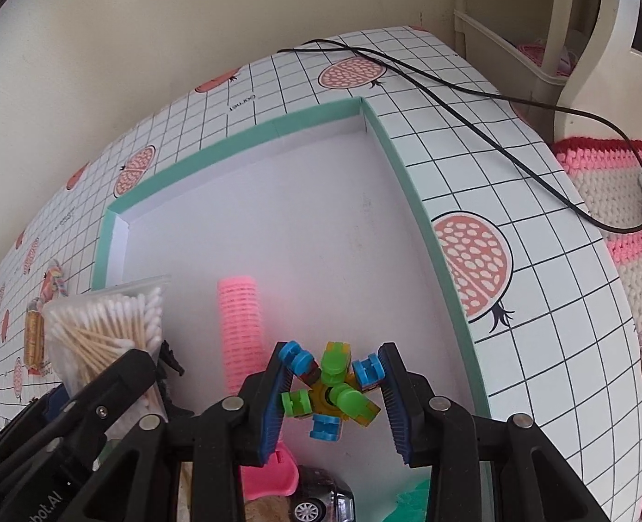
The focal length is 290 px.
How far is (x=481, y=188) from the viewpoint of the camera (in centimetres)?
15.8

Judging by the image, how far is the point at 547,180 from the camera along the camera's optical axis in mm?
148

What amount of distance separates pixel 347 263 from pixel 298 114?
4.33 inches

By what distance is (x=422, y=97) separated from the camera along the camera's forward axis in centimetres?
20.2

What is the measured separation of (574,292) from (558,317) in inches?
0.83

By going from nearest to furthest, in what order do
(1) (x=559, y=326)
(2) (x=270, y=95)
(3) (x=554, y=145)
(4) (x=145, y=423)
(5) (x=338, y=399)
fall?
(4) (x=145, y=423)
(5) (x=338, y=399)
(1) (x=559, y=326)
(3) (x=554, y=145)
(2) (x=270, y=95)

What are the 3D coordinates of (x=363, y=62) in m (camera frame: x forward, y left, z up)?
(0.243, -0.042, 0.208)

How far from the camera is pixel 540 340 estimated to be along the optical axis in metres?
0.12

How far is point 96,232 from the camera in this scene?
0.24 metres

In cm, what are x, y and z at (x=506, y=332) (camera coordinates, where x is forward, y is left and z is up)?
(12.3, -9.7, -3.6)

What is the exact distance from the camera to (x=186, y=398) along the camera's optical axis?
14.7 cm

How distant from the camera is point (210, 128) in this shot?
25.2cm

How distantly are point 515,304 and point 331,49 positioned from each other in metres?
0.31

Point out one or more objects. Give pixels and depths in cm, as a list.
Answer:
- pink hair roller (239, 329): 12.6 cm
- box floor (327, 236): 16.5 cm
- toy car (322, 509): 8.3 cm
- swab bag (104, 320): 11.3 cm

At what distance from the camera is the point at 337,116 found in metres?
0.18

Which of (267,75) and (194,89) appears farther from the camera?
(194,89)

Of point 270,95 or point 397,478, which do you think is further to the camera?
point 270,95

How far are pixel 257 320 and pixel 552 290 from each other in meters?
0.16
